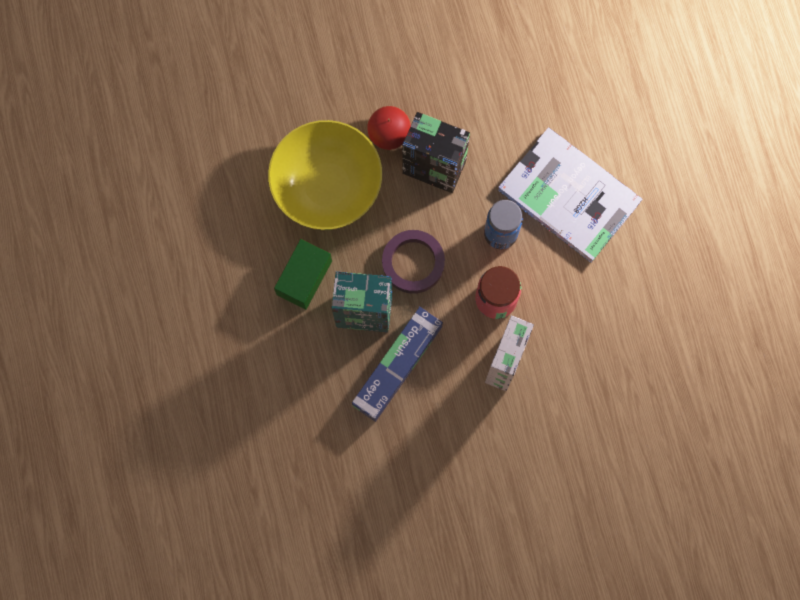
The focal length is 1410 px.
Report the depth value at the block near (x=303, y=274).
2.41 m
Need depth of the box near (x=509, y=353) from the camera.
2.27 m
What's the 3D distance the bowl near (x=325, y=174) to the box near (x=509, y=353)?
0.50 m
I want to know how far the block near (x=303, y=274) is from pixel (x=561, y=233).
0.46 m
